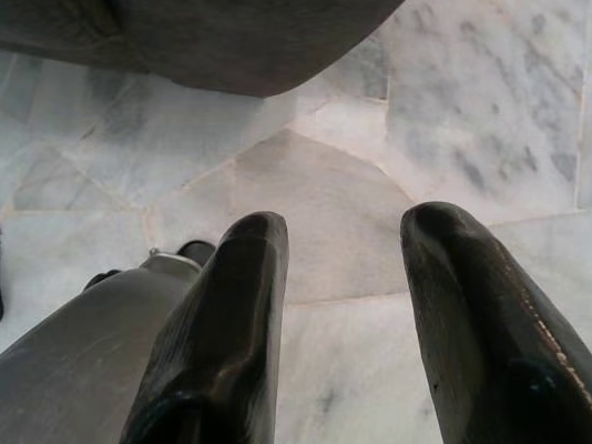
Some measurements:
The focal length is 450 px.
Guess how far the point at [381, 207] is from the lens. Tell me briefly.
The camera is 654 millimeters from the point at [381, 207].
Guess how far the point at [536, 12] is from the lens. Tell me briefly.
The camera is 717 millimeters from the point at [536, 12].
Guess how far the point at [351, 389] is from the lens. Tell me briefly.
The camera is 638 millimeters from the point at [351, 389].
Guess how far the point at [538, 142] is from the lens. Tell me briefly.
The camera is 701 millimeters from the point at [538, 142].
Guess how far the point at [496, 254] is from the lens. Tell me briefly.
The camera is 72 millimeters from the point at [496, 254].
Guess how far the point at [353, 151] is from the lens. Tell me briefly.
The camera is 659 millimeters from the point at [353, 151].
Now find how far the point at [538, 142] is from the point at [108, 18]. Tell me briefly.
Approximately 629 millimeters.
